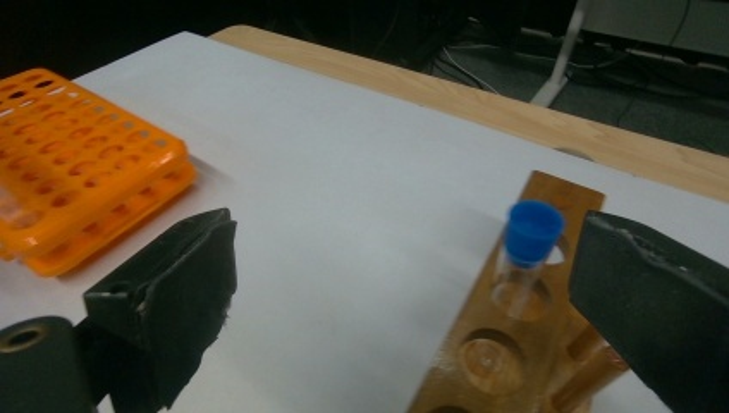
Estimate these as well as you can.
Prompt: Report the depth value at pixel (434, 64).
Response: About 174.6 cm

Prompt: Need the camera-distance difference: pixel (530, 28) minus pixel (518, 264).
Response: About 174.7 cm

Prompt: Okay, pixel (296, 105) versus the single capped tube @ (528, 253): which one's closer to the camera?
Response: The single capped tube @ (528, 253)

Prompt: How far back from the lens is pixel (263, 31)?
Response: About 58.8 cm

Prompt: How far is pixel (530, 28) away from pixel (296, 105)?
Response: About 190.4 cm

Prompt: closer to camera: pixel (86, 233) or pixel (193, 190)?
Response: Pixel (86, 233)

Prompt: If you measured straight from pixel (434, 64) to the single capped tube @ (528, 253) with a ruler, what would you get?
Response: About 178.5 cm

